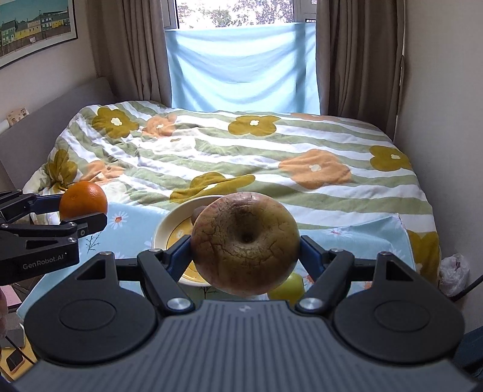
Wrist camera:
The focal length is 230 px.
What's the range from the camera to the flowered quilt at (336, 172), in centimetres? About 82.3 centimetres from the camera.
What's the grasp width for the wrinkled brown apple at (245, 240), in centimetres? About 6.0 centimetres, judging by the image.
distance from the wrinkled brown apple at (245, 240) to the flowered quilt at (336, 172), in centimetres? Approximately 79.3 centimetres.
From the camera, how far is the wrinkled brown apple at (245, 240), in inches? The depth is 4.7 inches.
